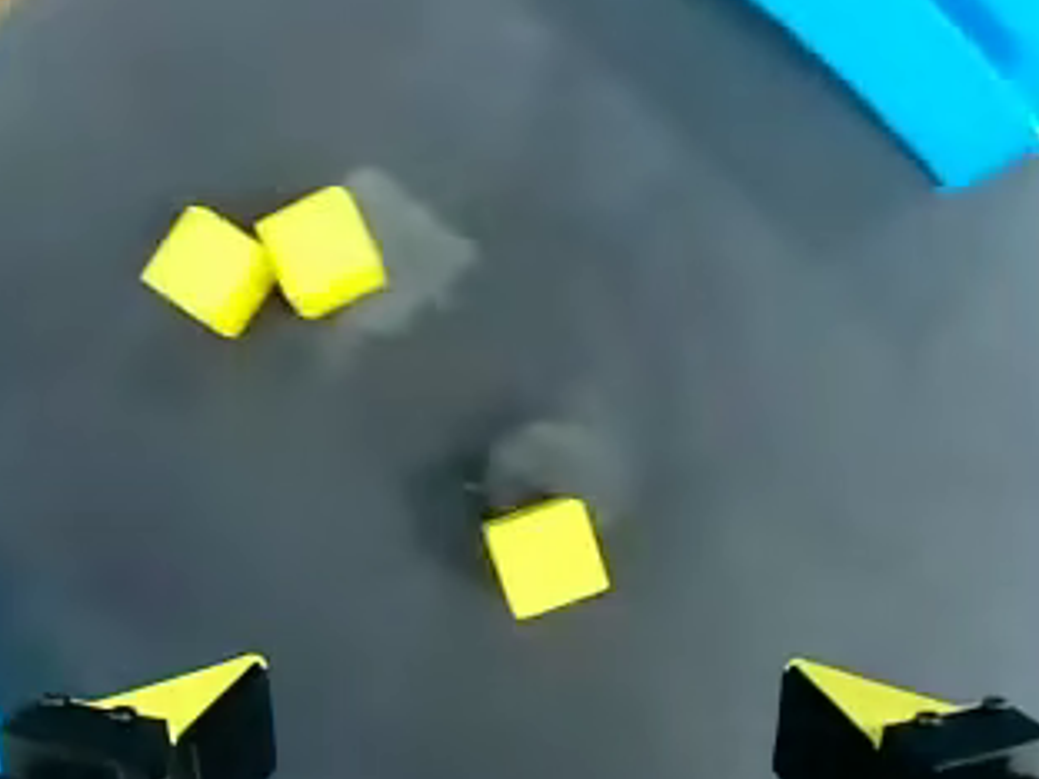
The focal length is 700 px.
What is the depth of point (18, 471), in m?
0.22
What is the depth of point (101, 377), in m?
0.23
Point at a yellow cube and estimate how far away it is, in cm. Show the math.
Location: (544, 550)
Endpoints: (529, 507), (562, 604)
Apparent size = sqrt((562 - 529)^2 + (604 - 507)^2) = 102 px
Real size: about 3.2 cm
Distance from the camera = focal length * real size / apparent size = 700 * 3.2 / 102 = 22.0 cm
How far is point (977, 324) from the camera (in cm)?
27.3
